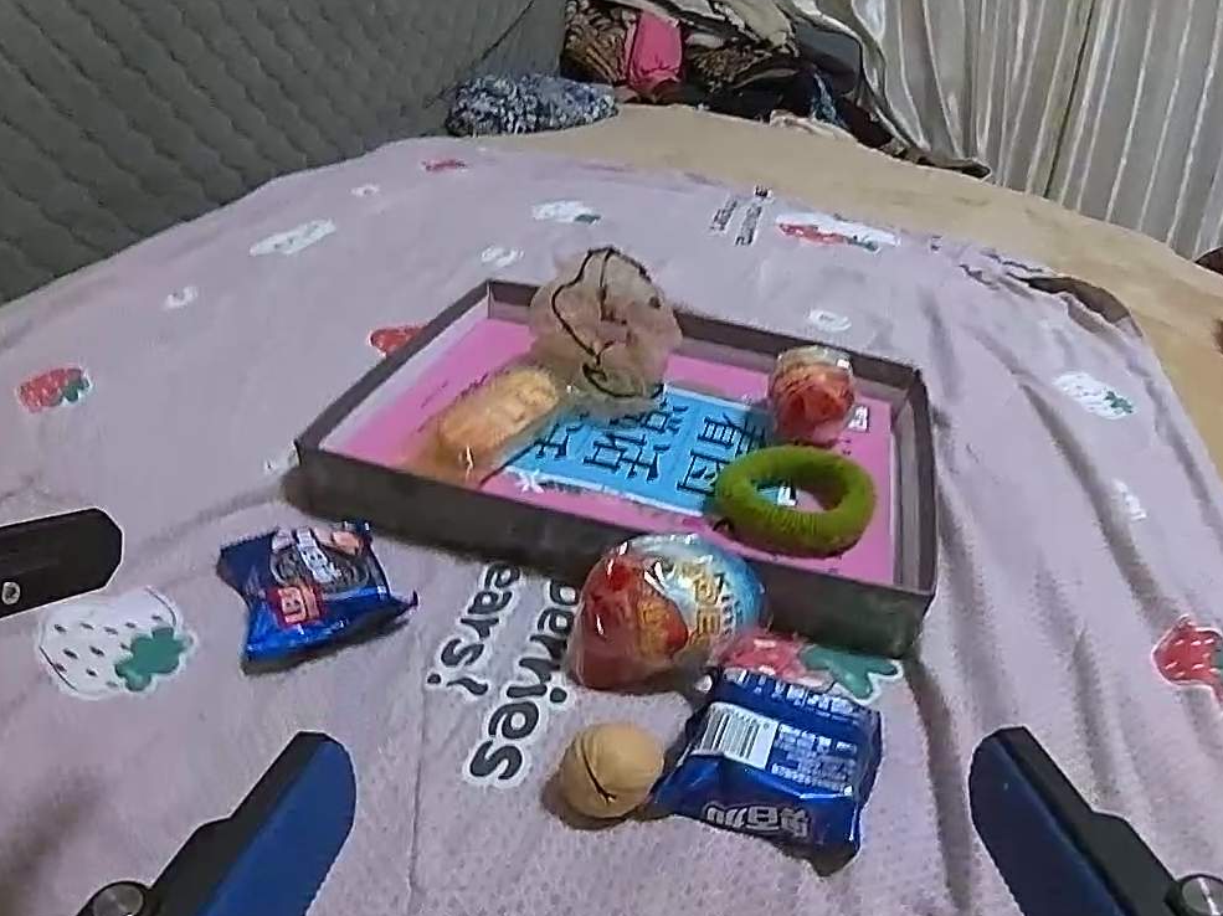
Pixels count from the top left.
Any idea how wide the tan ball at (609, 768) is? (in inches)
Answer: 1.1 inches.
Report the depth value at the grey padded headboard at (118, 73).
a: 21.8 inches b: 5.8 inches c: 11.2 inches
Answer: a
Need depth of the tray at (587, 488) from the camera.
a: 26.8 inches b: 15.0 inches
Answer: b
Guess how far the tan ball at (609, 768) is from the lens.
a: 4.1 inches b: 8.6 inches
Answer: b
